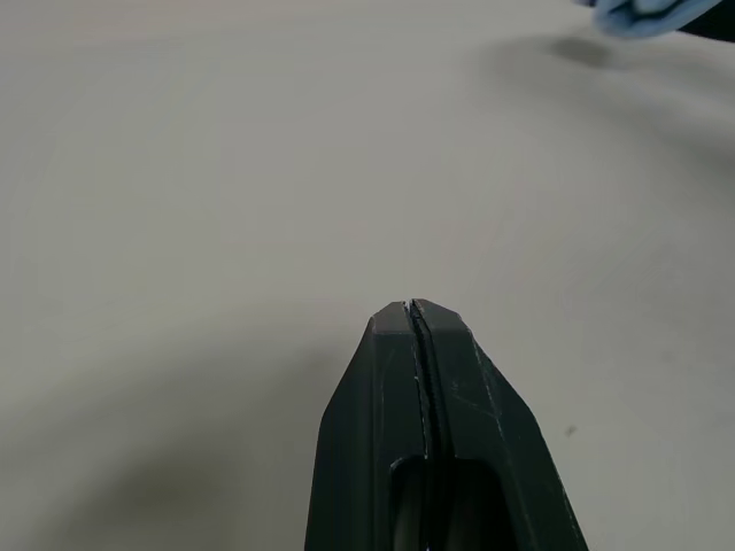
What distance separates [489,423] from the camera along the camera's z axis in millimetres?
62

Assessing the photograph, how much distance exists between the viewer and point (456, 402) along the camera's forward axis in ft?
0.209

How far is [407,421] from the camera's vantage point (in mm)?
61

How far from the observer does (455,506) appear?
0.202 feet

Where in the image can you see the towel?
[643, 15]

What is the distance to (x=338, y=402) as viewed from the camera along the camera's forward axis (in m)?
0.066

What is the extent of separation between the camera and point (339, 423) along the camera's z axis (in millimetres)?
63

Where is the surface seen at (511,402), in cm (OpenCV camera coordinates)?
(2.1, 1.8, 6.6)

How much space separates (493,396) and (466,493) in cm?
1.4

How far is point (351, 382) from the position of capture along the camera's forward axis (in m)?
0.069

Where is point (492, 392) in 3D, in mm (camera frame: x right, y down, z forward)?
(18, 17, 66)

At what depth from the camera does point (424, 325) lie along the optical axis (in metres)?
0.080
